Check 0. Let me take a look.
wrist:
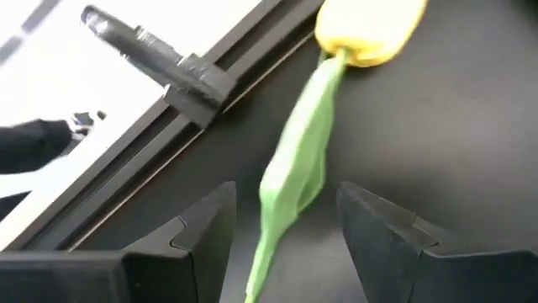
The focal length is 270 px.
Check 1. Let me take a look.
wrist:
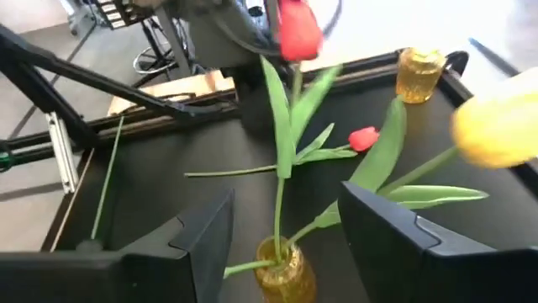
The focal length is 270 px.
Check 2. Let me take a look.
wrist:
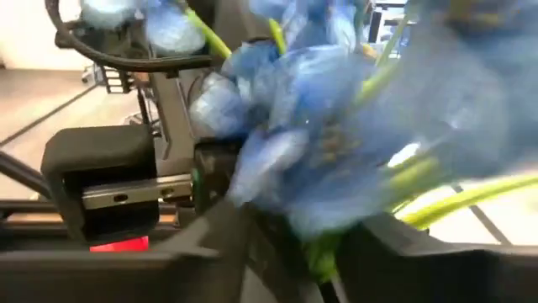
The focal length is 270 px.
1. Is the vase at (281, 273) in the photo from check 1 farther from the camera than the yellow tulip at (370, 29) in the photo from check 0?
yes
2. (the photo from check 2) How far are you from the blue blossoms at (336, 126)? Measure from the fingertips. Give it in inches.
1.5 inches
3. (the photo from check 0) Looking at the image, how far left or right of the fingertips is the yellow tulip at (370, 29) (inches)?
right: 1.2 inches
